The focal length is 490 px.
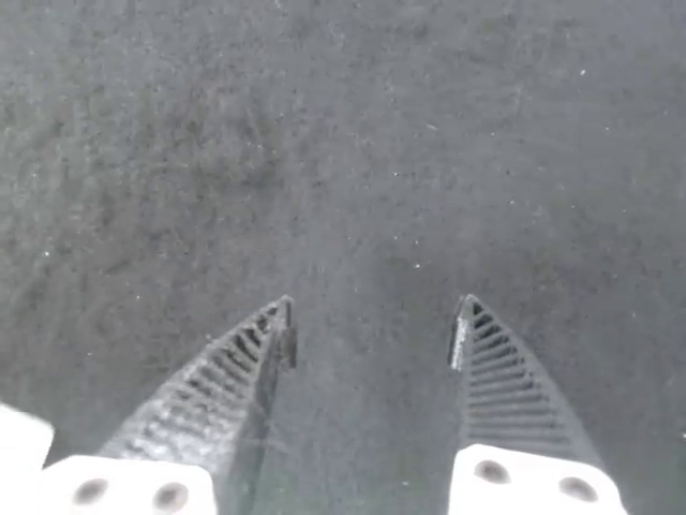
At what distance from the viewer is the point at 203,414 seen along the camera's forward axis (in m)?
0.089

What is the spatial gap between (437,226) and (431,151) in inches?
1.01

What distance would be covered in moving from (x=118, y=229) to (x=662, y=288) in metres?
0.179

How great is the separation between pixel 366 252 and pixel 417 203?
0.078ft

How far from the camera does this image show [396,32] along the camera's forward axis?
0.169m

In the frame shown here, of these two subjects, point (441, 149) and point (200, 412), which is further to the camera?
point (441, 149)

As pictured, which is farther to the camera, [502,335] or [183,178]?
[183,178]

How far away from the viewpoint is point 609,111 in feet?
0.519

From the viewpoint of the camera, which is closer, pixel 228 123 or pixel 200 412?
pixel 200 412

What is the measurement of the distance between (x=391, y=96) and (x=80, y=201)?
0.116 m

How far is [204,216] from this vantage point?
0.556 ft

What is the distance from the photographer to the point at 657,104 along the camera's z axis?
156 mm

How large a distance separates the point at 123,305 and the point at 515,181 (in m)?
0.138

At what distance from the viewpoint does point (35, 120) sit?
181mm

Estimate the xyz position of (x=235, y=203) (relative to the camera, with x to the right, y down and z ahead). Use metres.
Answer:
(-0.035, -0.016, 0.169)

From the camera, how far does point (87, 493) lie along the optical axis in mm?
73

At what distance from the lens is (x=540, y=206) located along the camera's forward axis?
15.7 centimetres

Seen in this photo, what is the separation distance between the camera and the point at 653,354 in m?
0.148

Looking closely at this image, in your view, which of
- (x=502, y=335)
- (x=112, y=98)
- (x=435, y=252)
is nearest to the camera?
(x=502, y=335)

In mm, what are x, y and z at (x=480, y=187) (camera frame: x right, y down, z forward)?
(47, -21, 160)

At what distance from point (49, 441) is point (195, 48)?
147 mm

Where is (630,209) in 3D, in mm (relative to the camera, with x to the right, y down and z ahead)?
(92, -13, 154)

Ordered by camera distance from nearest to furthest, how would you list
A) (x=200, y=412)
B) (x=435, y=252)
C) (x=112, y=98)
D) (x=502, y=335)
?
(x=200, y=412) < (x=502, y=335) < (x=435, y=252) < (x=112, y=98)
